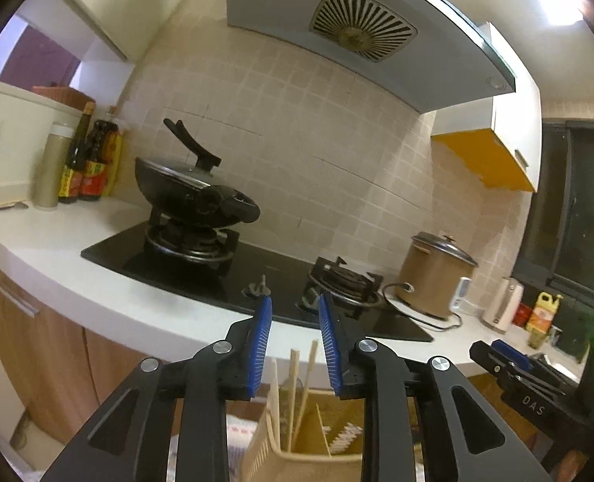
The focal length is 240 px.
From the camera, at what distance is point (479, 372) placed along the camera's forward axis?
0.436 meters

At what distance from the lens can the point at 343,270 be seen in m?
0.665

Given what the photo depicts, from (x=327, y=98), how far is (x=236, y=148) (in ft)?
1.259

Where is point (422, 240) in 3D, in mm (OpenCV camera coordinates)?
(420, -3, 732)

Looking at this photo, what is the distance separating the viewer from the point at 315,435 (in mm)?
163

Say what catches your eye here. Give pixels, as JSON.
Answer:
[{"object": "cream plastic utensil holder", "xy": [296, 458]}]

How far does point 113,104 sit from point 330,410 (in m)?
1.038

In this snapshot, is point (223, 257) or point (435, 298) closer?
point (223, 257)

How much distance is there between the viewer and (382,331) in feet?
1.451

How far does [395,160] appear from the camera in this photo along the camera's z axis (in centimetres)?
89.0

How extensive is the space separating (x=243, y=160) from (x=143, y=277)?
0.568 meters

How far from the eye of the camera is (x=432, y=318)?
67.0cm

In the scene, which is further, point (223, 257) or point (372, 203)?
point (372, 203)

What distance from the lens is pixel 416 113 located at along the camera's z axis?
864mm

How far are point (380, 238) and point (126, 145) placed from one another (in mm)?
1050

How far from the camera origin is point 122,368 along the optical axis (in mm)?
252

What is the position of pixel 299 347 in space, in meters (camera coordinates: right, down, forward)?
(0.003, 0.146, 0.308)

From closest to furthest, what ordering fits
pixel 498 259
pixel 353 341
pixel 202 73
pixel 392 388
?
pixel 392 388 < pixel 353 341 < pixel 202 73 < pixel 498 259
